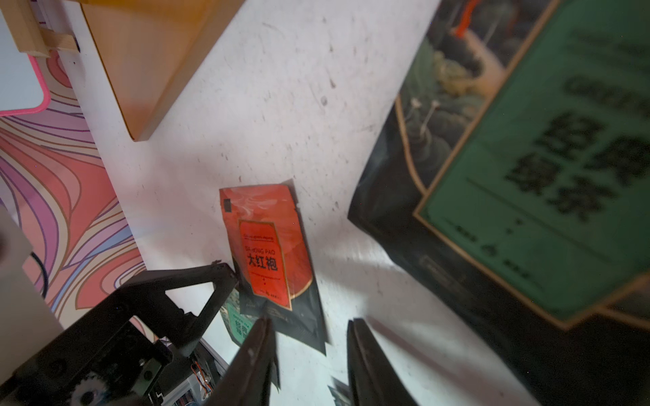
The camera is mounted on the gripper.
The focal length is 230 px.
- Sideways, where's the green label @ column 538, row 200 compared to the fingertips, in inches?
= 1.8 to the right
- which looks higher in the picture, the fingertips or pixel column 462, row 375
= the fingertips
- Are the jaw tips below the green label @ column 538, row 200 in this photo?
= yes
